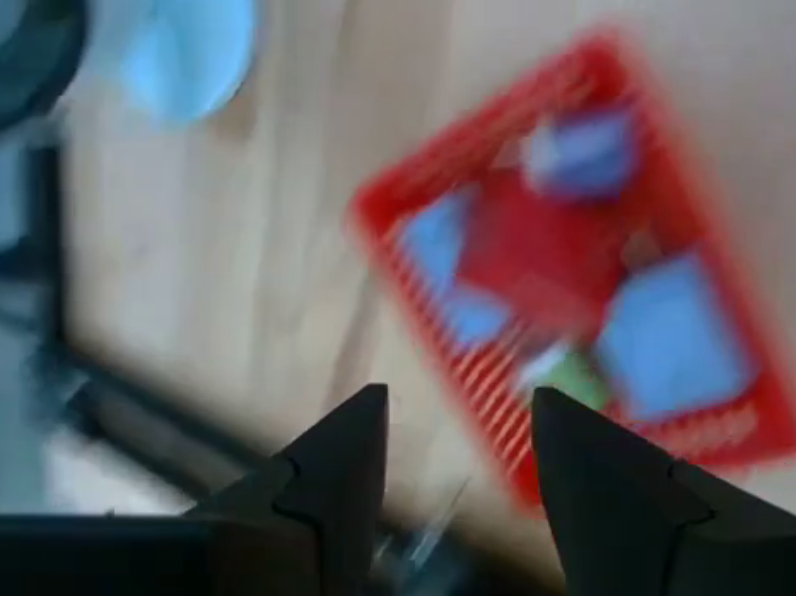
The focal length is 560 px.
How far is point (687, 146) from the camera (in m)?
0.215
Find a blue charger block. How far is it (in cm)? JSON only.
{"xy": [677, 361], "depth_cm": 21.1}
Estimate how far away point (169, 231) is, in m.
0.339
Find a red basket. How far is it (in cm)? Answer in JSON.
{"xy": [737, 434], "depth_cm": 20.1}
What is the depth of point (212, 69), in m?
0.279
